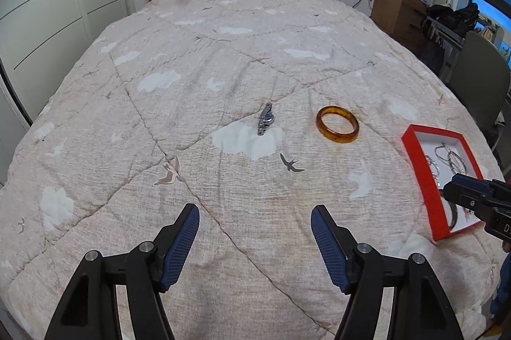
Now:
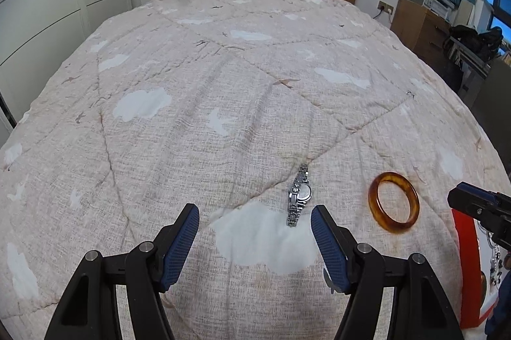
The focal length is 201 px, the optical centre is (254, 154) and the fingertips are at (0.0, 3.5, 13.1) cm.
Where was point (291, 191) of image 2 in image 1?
[260, 117]
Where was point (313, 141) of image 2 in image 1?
[276, 90]
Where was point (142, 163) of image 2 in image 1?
[164, 111]
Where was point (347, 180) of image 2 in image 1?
[299, 110]
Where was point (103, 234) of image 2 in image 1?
[139, 150]
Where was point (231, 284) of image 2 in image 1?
[221, 162]
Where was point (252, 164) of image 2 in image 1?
[235, 104]
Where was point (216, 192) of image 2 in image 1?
[213, 117]
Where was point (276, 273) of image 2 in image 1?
[250, 158]
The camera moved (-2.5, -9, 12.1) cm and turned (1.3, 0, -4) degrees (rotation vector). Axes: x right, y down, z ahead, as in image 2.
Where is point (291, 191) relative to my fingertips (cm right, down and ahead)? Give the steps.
Match in image 1: (260, 117)
Lens distortion: small
Corrected for the turn = (260, 117) rotated by (-1.3, 0, 4) degrees = (262, 122)
Parallax in y = 122 - 191 = -69 px
Pixels from centre = 122 - 154 = -32 px
Depth = (focal length * move down - pixels from centre * move ahead) / parallax = (201 * (-9) - (-32) * 12.1) / (-69) = (-1809 - (-387.2)) / (-69) = -1421.8 / (-69) = 20.6 cm
Right of the camera = (x - centre x) * depth / focal length = (291 - 254) * 20.6 / 201 = 3.8 cm
Down from the camera = (y - centre y) * depth / focal length = (191 - 154) * 20.6 / 201 = 3.8 cm
Offset = (right, down, depth) - fingertips = (3.8, 3.8, 20.6) - (0.0, 3.5, 13.1) = (3.8, 0.3, 7.5) cm
Between the fingers? no
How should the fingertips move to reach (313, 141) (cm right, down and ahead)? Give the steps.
Match in image 1: (276, 90)
Lens distortion: too large to triangulate
Depth by eye: about 24.0 cm
Right of the camera: about 7.3 cm
Down from the camera: about -1.7 cm
Offset = (right, down, depth) - fingertips = (7.3, -1.7, 24.0) - (0.0, 3.5, 13.1) = (7.3, -5.2, 10.9) cm
Between the fingers? no
